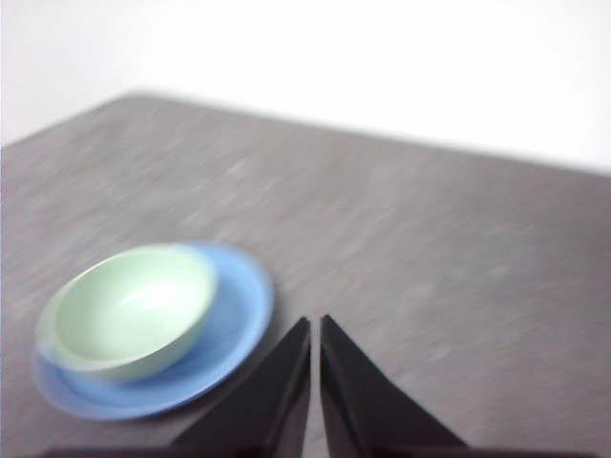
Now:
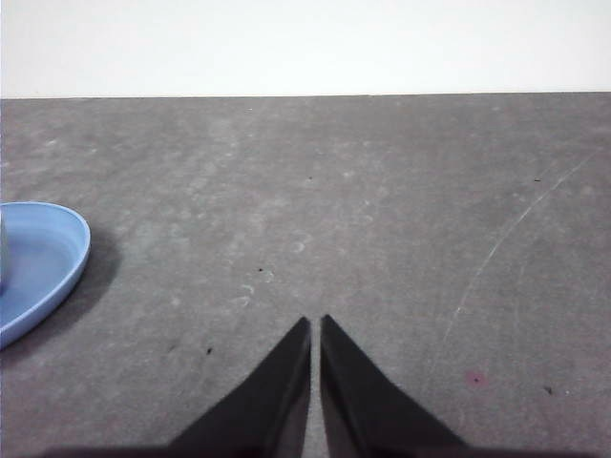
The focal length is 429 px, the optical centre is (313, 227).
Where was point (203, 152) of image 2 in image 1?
[362, 207]
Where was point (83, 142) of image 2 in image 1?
[262, 172]
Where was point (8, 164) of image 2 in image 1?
[202, 186]
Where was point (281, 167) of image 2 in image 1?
[433, 243]
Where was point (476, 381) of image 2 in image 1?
out of view
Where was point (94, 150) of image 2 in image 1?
[270, 183]
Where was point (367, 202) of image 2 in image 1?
[516, 313]
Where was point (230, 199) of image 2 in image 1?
[382, 273]
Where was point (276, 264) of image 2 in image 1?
[418, 366]
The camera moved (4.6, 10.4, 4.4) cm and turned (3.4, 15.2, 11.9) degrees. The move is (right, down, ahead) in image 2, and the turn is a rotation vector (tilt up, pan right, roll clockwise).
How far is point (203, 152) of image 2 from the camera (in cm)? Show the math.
Same point in image 1: (362, 207)
Lens distortion: small
Without the rotation = (362, 207) rotated by (-3.4, -15.2, -11.9) degrees = (246, 235)
Disparity in y = 235 - 152 = 83 px
Pixels from centre = 235 - 227 = 8 px
Depth = (focal length · move down - pixels from centre · move ahead) / disparity = (429 · 10.4 - 8 · 4.4) / 83 = (4461.6 - 35.2) / 83 = 4426.4 / 83 = 53.3 cm
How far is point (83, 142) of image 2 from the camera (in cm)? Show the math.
Same point in image 1: (262, 172)
Lens distortion: small
Without the rotation = (262, 172) rotated by (-3.4, -15.2, -11.9) degrees = (133, 219)
Disparity in y = 219 - 142 = 77 px
Pixels from centre = 219 - 227 = -8 px
Depth = (focal length · move down - pixels from centre · move ahead) / disparity = (429 · 10.4 - (-8) · 4.4) / 77 = (4461.6 - (-35.2)) / 77 = 4496.8 / 77 = 58.4 cm
